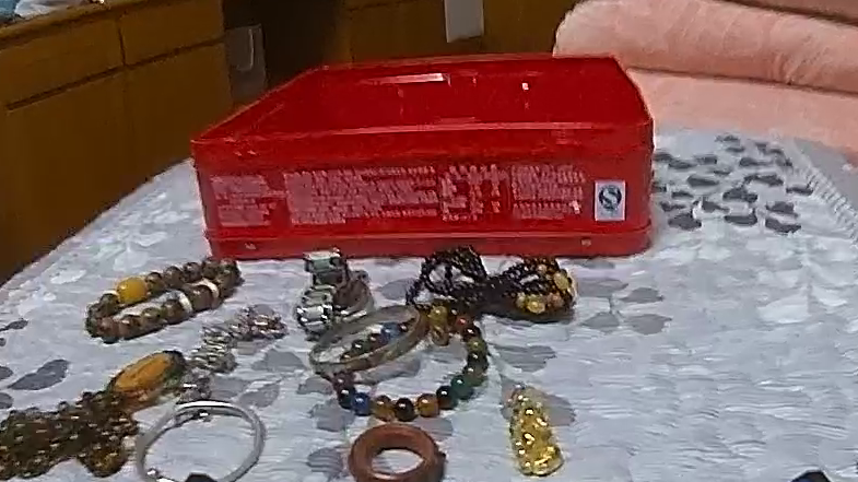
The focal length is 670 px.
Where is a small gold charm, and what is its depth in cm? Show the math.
Position in the image: (537, 450)
Opposite edges: (515, 389), (546, 476)
Apparent span = √((546 - 515)² + (476 - 389)²) = 92 px
Actual span ≈ 3.0 cm
Depth = focal length · actual span / apparent span = 670 · 3.0 / 92 = 21.8 cm
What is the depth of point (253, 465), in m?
0.211
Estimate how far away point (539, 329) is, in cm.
28.1
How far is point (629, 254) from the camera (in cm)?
34.0
